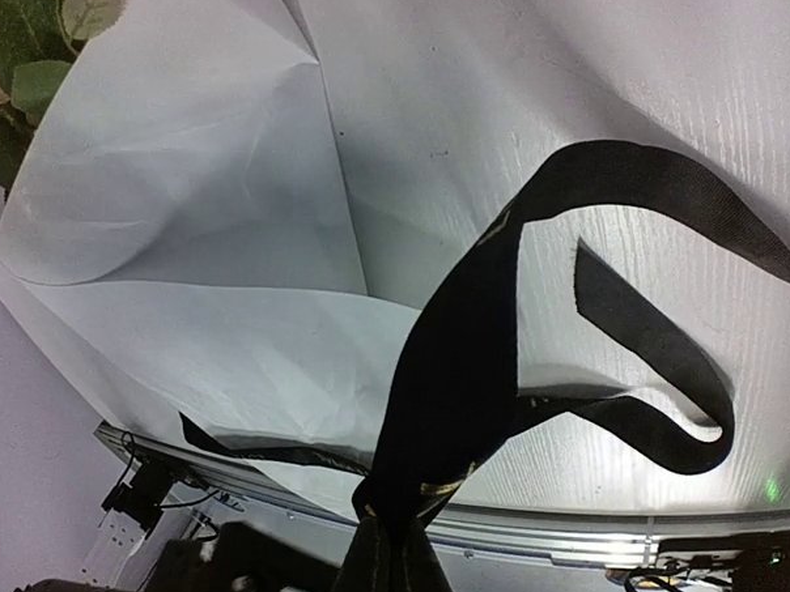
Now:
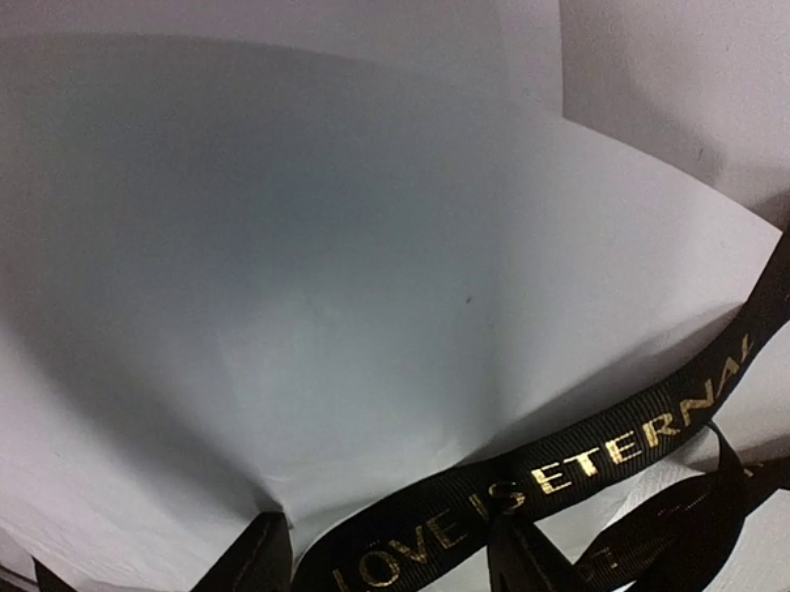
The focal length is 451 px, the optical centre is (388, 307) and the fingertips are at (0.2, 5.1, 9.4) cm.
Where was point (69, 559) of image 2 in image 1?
[202, 412]
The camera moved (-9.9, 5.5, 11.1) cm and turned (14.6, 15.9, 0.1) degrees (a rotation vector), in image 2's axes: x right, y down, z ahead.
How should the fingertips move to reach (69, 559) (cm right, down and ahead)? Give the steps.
In image 1: (202, 412)
Lens distortion: too large to triangulate
Depth ≈ 12.1 cm
Right of the camera ≈ -11.9 cm
Down from the camera ≈ 9.4 cm
From the fingertips = (right, down, depth) - fingertips = (-11.9, 9.4, 12.1) - (0.2, 5.1, 9.4) = (-12.1, 4.3, 2.7) cm
If I closed now, would that point be between the fingertips? no
